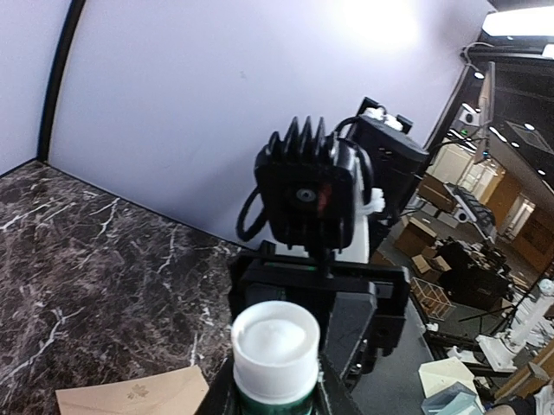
Find the distance between the spot at (211, 28) and the camera.

Estimated at 0.599 meters.

please estimate depth for the spot at (58, 401)

The camera is 0.252 meters from the spot at (58, 401).

How far is the spot at (196, 350) from where the picture was taken?

Looks like 0.438 meters.

Find the depth of the spot at (402, 124).

I'd say 0.443 meters.

What's the distance to the spot at (46, 131) from the camera position?

It's roughly 0.677 meters from the lens.

Given 0.2 meters, is the spot at (160, 338) nearer the camera than that? Answer yes or no.

No.

How far apart are the spot at (211, 28) and the spot at (58, 401) in real space, point to point?

About 0.760 meters.

